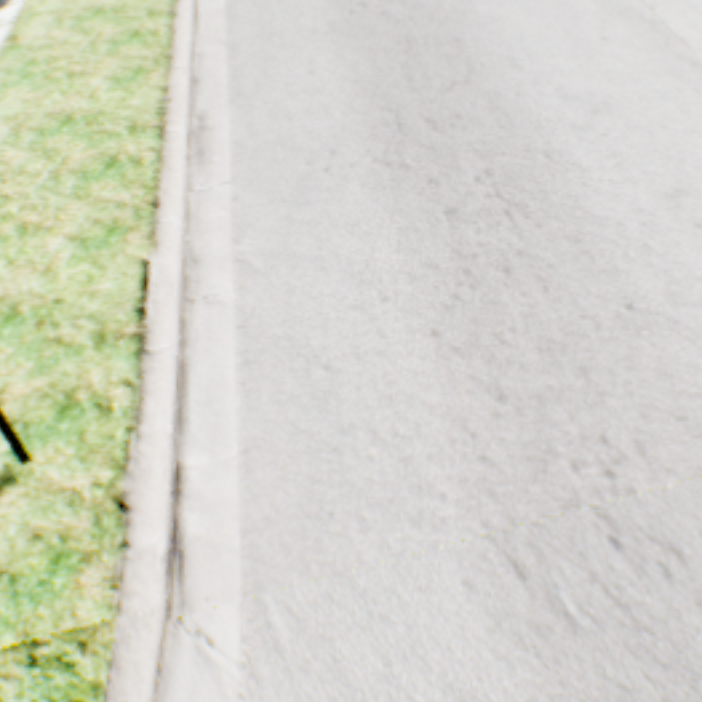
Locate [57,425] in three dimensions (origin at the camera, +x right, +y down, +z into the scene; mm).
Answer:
(-1588, 361, 4958)

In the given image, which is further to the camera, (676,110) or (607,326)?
(676,110)

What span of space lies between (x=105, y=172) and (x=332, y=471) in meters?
3.65

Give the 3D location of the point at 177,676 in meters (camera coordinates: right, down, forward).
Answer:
(-0.70, 1.32, 3.93)

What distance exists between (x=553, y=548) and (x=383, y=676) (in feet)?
2.97

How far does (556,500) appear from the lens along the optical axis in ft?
13.5

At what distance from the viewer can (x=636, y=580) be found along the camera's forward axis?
376 centimetres

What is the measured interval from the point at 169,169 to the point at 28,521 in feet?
10.3

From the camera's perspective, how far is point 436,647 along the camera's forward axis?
3.77 meters

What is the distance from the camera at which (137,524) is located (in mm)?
4380

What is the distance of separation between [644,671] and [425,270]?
269cm

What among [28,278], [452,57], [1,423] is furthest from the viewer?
[452,57]

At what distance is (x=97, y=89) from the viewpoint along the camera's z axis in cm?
804

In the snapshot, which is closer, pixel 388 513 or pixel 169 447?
pixel 388 513

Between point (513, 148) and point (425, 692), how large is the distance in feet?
13.0

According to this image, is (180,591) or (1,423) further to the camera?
(1,423)

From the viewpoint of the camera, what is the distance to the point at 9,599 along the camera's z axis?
424 cm

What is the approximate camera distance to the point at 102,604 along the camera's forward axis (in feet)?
13.5

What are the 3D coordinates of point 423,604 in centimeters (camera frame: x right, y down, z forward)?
(33, 105, 391)

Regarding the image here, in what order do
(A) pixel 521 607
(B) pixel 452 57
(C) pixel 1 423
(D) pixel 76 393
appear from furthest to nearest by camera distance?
(B) pixel 452 57
(D) pixel 76 393
(C) pixel 1 423
(A) pixel 521 607

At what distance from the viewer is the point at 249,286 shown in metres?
5.68

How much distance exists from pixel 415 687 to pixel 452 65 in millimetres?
5377

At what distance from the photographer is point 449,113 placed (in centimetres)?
675
